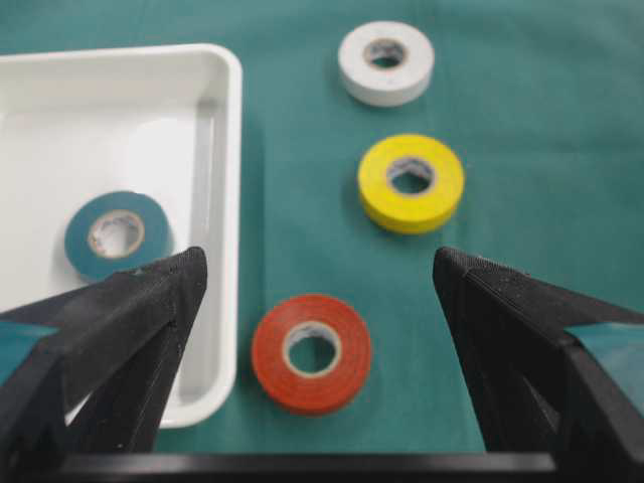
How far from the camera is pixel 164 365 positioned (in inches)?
5.43

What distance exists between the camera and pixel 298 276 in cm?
44.2

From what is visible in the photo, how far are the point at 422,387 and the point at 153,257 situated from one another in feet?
0.64

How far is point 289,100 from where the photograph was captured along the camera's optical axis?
51.9 centimetres

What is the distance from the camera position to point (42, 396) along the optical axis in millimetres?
89

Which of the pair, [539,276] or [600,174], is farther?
[600,174]

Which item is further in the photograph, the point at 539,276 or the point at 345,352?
the point at 539,276

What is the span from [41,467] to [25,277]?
394mm

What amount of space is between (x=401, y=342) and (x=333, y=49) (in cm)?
26.5

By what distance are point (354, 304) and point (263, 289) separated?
0.06 m

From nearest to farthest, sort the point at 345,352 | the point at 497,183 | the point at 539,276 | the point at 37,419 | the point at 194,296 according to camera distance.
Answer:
the point at 37,419, the point at 194,296, the point at 345,352, the point at 539,276, the point at 497,183

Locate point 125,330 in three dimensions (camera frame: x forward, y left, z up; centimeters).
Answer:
(11.4, 3.3, -1.7)

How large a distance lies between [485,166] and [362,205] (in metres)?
0.10

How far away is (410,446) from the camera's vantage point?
38.4cm

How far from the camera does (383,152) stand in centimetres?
46.9

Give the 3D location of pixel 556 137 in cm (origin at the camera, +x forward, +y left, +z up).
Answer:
(49.2, -18.8, 7.7)

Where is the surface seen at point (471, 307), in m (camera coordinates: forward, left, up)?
(0.137, -0.034, -0.015)

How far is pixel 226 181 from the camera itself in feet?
1.43

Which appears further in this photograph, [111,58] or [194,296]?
[111,58]

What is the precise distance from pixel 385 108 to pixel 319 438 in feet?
0.86

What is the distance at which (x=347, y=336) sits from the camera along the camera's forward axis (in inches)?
15.70

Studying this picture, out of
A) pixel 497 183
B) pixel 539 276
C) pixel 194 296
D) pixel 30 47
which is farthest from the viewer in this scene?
pixel 30 47

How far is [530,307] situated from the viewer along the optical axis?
0.11m
